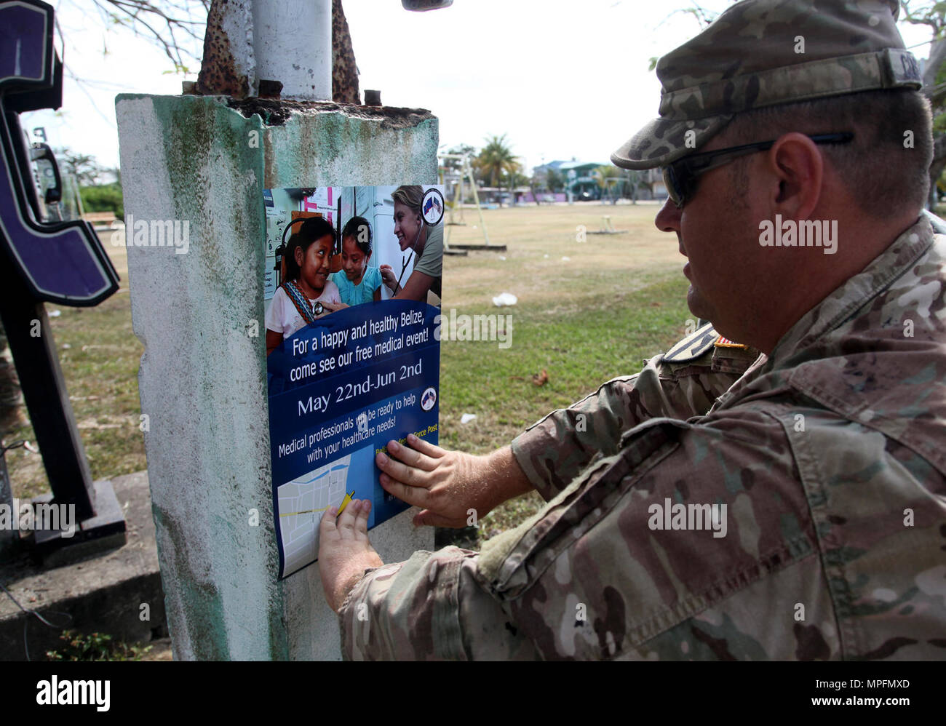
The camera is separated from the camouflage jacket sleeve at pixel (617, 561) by 0.69 metres.
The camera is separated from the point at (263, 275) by 0.88 metres.
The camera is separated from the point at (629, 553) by 0.69 metres.
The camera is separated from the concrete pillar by 0.92 metres.
